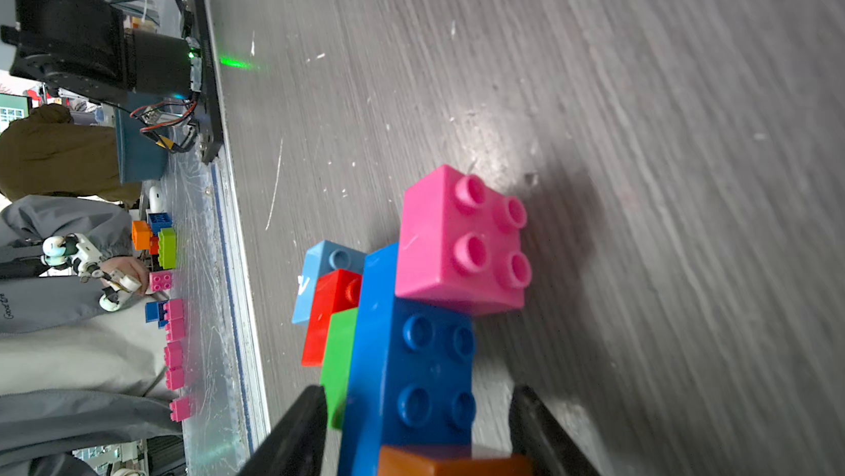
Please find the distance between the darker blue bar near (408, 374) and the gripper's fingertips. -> The gap from the gripper tips to the darker blue bar near (408, 374) is around 1.6 centimeters.
